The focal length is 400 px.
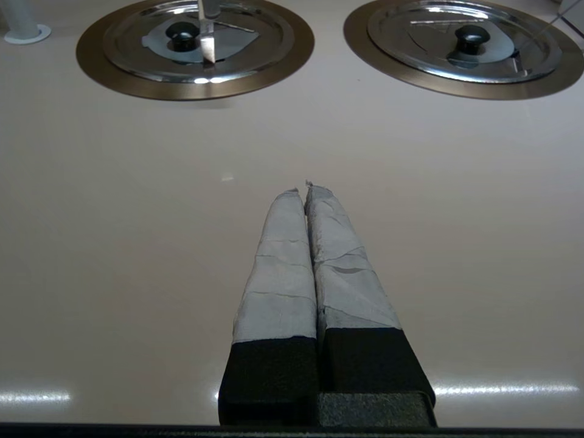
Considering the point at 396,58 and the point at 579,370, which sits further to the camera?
the point at 396,58

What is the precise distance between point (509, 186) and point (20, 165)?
0.438 meters

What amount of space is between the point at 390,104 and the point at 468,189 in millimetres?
138

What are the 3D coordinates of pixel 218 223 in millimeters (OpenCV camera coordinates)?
(-59, 4, 314)

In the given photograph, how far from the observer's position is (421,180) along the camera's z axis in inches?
14.11

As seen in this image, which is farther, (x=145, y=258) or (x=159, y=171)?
(x=159, y=171)

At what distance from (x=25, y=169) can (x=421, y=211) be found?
350mm

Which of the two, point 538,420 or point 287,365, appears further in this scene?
point 538,420

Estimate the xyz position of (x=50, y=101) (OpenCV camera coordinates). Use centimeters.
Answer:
(-25.9, -12.7, 40.9)

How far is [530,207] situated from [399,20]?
35.9 centimetres

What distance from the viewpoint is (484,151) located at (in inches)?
15.41

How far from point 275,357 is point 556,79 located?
1.805 feet

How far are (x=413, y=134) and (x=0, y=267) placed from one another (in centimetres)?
37.8

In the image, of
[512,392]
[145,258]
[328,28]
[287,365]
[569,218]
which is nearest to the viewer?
[287,365]

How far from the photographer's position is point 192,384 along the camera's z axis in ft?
0.759

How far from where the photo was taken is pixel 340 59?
0.499 meters

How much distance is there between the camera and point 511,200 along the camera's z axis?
34.7 cm

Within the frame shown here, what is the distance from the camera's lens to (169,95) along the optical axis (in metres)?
0.424

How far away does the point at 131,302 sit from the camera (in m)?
0.264

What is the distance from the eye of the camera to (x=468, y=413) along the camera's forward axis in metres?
0.232

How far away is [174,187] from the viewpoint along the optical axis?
1.109ft

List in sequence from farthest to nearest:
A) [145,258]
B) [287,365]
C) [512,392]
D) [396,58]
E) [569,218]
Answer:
[396,58]
[569,218]
[145,258]
[512,392]
[287,365]

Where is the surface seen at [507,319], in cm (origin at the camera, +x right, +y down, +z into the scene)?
(14.5, 6.8, 27.3)
